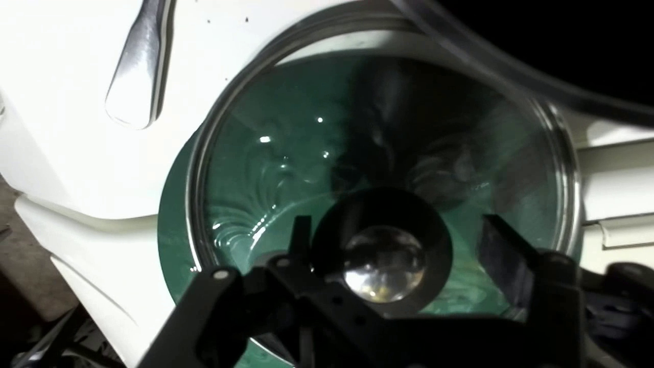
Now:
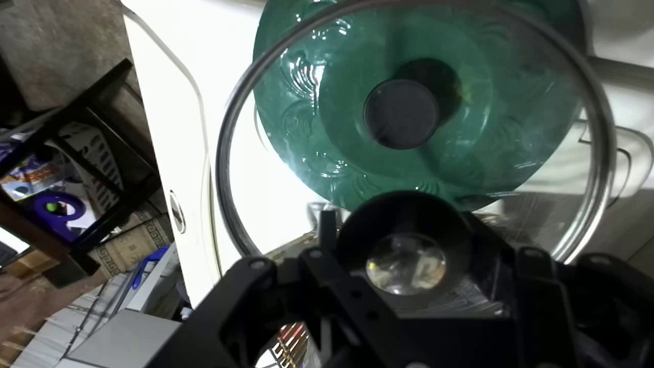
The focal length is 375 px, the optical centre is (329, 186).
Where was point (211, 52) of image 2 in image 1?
[130, 284]
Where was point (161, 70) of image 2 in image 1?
[100, 303]
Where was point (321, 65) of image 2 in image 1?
hidden
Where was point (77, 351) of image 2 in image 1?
out of view
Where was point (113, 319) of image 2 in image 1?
out of view
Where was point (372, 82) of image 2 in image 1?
hidden
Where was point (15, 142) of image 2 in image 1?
[33, 365]
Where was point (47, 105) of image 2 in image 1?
[61, 311]
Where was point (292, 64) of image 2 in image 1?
hidden
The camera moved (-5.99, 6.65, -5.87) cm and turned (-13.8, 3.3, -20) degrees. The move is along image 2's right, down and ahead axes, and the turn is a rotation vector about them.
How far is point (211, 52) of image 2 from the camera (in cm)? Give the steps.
In image 1: (130, 284)
Lens distortion: small
Corrected for the turn = (130, 284) rotated by (13.8, -3.3, 20) degrees = (98, 116)
Shift in x = 98 - 211 = -113 px
Pixels from centre = 98 - 329 = -231 px
Depth = (focal length * move right - pixels from centre * move ahead) / shift = (375 * (-5.99) - (-231) * (-5.87)) / (-113) = (-2246.25 - 1355.97) / (-113) = -3602.22 / (-113) = 31.9 cm
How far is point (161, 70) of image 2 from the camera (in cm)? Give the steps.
In image 1: (100, 303)
Lens distortion: small
Corrected for the turn = (100, 303) rotated by (13.8, -3.3, 20) degrees = (63, 124)
Shift in x = 63 - 161 = -98 px
Pixels from centre = 63 - 329 = -266 px
Depth = (focal length * move right - pixels from centre * move ahead) / shift = (375 * (-5.99) - (-266) * (-5.87)) / (-98) = (-2246.25 - 1561.42) / (-98) = -3807.67 / (-98) = 38.9 cm
